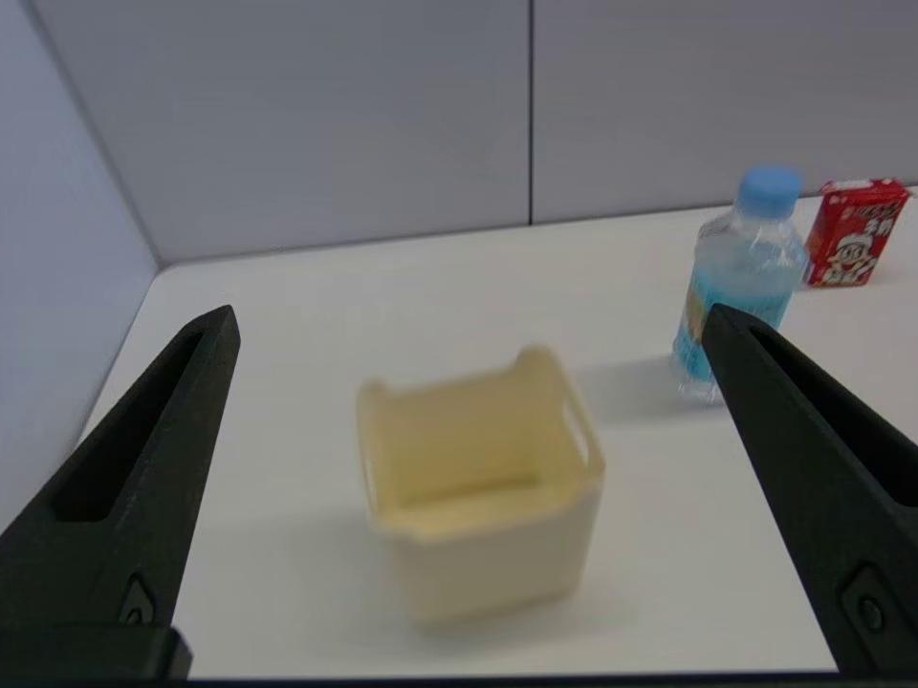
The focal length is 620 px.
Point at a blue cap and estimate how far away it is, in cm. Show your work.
Location: (770, 184)
Opposite edges: (739, 185), (797, 196)
Size in pixels = √((797 - 739)² + (196 - 185)²) = 59 px
Physical size ≈ 3.2 cm
Distance from the camera = focal length × physical size / size in pixels = 620 × 3.2 / 59 = 33.6 cm
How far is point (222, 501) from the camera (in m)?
0.453
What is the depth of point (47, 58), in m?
0.504
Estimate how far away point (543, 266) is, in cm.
60.2
